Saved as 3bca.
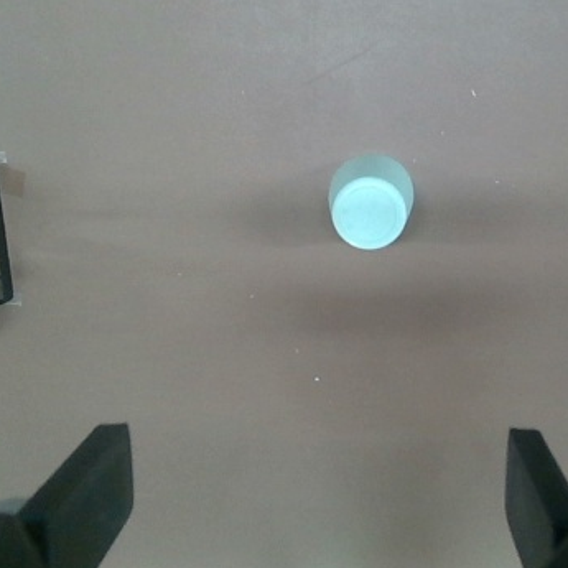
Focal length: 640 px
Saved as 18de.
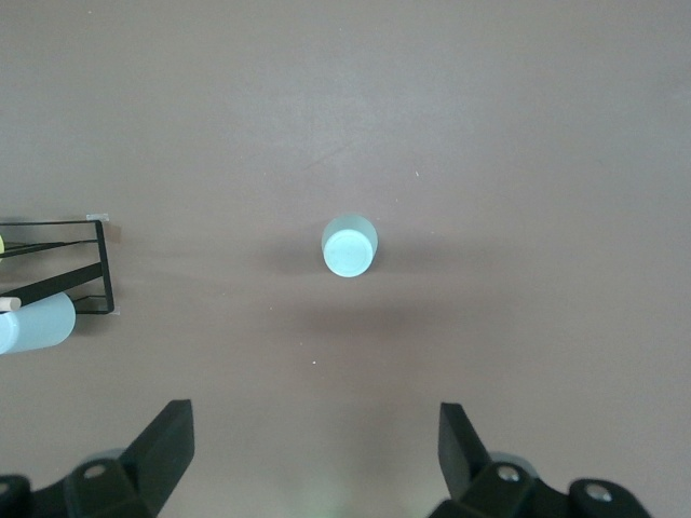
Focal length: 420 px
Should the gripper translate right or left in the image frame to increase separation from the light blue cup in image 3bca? left
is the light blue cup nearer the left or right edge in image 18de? left
